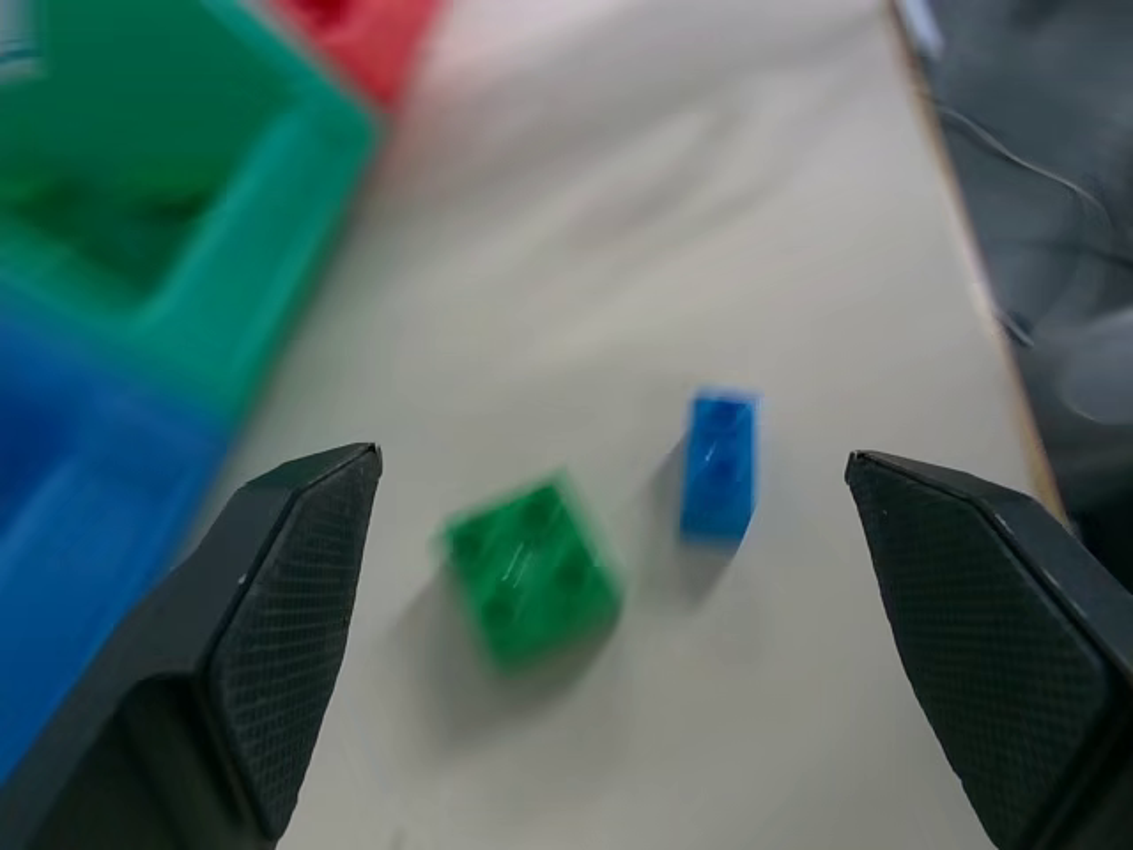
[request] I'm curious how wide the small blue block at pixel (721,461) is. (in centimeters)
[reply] Around 1.7 centimeters across.
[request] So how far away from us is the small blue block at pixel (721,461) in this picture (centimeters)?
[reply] Looks like 16.9 centimeters.
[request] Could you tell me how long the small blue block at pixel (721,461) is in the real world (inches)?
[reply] I make the small blue block at pixel (721,461) about 1.5 inches.
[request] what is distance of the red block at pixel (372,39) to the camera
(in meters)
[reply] 0.250 meters.
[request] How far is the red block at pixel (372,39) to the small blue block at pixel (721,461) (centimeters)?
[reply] That's roughly 20.0 centimeters.
